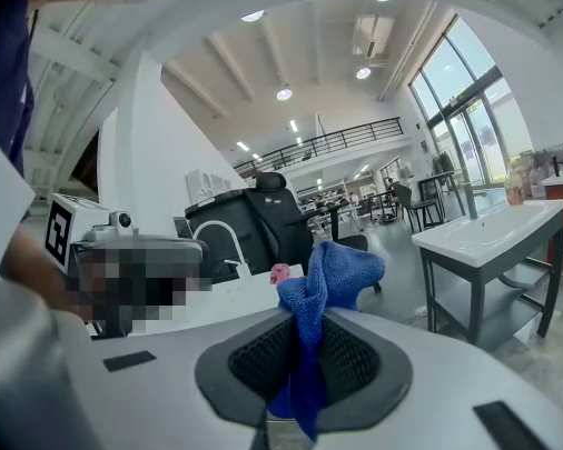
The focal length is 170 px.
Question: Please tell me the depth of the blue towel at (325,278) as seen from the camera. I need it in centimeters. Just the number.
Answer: 10.6

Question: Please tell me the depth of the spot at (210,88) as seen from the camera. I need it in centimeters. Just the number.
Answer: 488.8

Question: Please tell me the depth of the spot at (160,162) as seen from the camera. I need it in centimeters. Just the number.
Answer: 191.1

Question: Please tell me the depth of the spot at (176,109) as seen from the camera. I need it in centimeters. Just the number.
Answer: 247.7

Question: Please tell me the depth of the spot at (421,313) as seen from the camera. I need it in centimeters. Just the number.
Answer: 67.1

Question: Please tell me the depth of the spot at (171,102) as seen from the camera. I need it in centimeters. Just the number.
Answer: 238.4

